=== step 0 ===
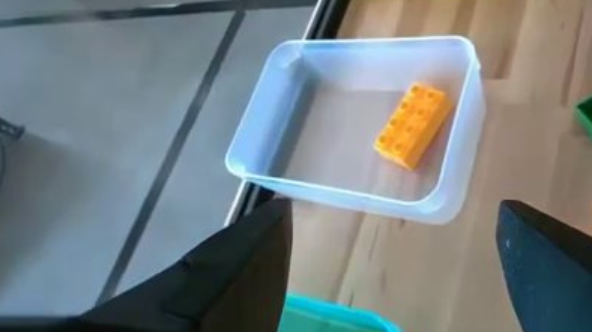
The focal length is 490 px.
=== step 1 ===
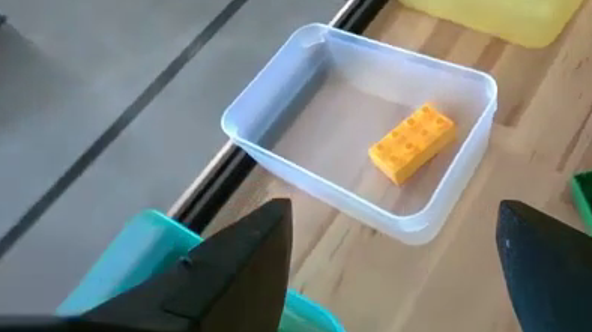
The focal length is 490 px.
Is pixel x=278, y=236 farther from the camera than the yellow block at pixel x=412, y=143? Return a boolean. false
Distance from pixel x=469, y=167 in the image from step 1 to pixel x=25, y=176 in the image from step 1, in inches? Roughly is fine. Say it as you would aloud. seventy-seven inches
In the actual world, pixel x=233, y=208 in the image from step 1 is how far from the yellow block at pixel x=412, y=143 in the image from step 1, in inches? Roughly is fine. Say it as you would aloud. six inches
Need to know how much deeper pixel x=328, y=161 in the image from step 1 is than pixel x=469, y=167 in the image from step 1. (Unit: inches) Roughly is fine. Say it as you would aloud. three inches
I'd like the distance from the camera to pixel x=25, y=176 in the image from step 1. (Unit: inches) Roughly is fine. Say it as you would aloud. seventy-seven inches
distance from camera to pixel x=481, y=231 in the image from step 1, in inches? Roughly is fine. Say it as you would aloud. thirteen inches
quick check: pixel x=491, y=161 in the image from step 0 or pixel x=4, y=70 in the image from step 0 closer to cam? pixel x=491, y=161 in the image from step 0
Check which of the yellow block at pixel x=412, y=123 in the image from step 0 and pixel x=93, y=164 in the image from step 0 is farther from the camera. pixel x=93, y=164 in the image from step 0
